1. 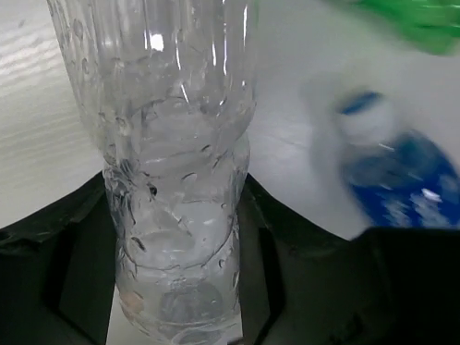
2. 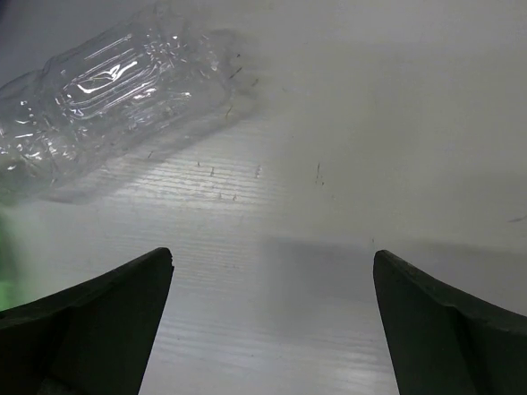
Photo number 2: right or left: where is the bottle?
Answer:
Left.
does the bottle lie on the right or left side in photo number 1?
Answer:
Right.
